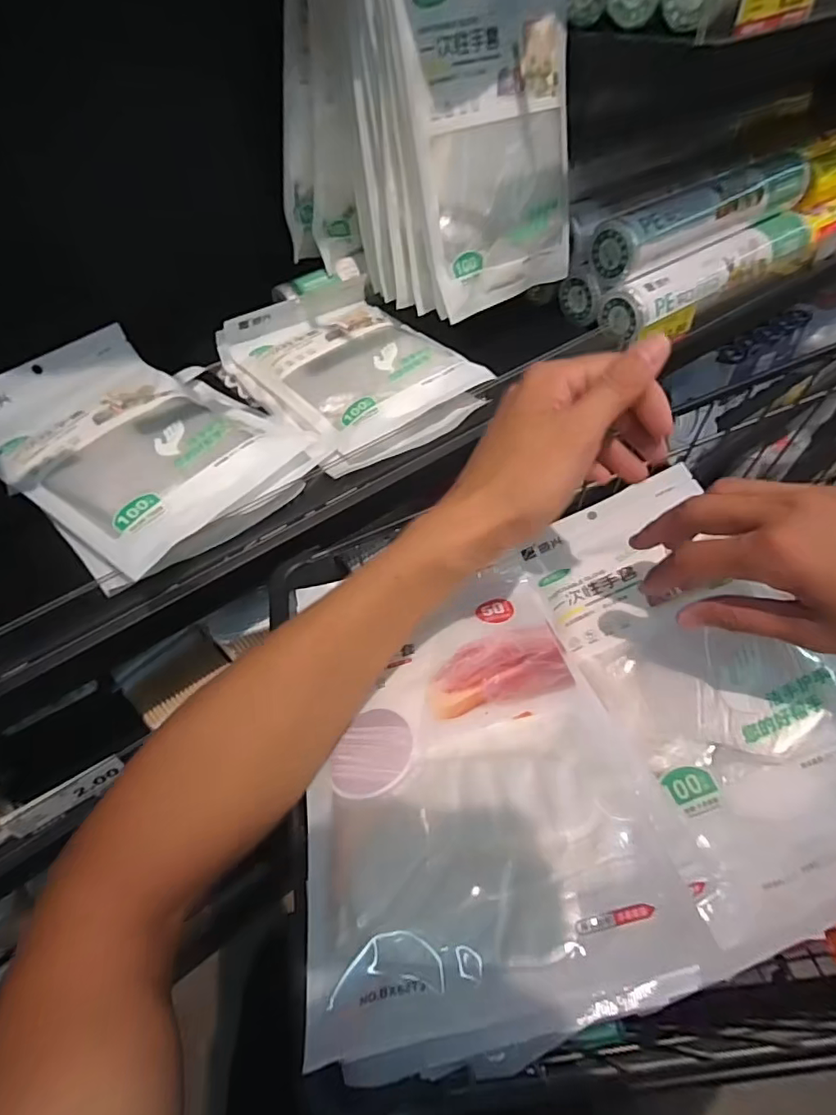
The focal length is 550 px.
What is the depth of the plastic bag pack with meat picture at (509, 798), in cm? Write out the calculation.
Endpoints: (506, 563), (506, 1049)
Real span ≈ 26.6 cm
Span in the image = 1049 - 563 = 486 px
Distance from the camera = focal length · real span / span in the image = 550 · 26.6 / 486 = 30.1 cm
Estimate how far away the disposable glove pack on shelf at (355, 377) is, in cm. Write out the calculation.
Endpoints: (217, 332), (494, 377)
Real span ≈ 26.3 cm
Span in the image = √((494 - 217)² + (377 - 332)²) = 281 px
Distance from the camera = focal length · real span / span in the image = 550 · 26.3 / 281 = 51.5 cm
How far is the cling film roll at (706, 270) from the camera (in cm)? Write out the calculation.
Endpoints: (600, 328), (814, 231)
Real span ≈ 26.3 cm
Span in the image = √((814 - 600)² + (328 - 231)²) = 235 px
Distance from the camera = focal length · real span / span in the image = 550 · 26.3 / 235 = 61.6 cm
